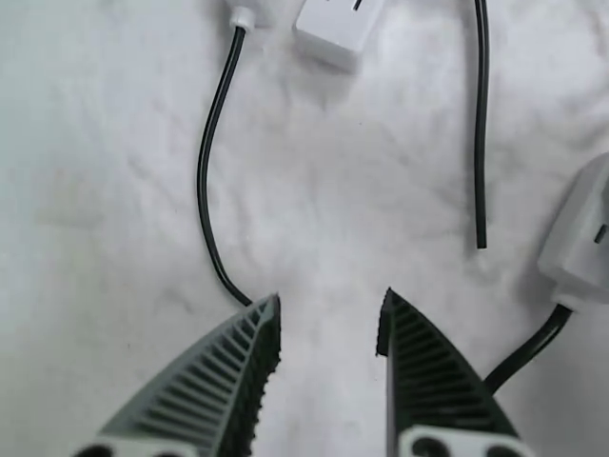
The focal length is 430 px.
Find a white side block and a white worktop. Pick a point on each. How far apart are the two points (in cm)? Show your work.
White side block: at (579, 237), depth ≈ 14.3 cm
White worktop: at (115, 191), depth ≈ 19.6 cm
Difference in the image plane ≈ 17.8 cm
Depth difference = 19.6 − 14.3 = 5.3 cm
Straight-line distance = √(difference in the image plane² + depth difference²) = √(17.8² + 5.3²) = 18.6 cm
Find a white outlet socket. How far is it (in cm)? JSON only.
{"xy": [333, 25], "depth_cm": 16.3}
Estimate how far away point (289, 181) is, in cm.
18.2
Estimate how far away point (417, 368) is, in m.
0.09
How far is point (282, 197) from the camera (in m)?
0.18
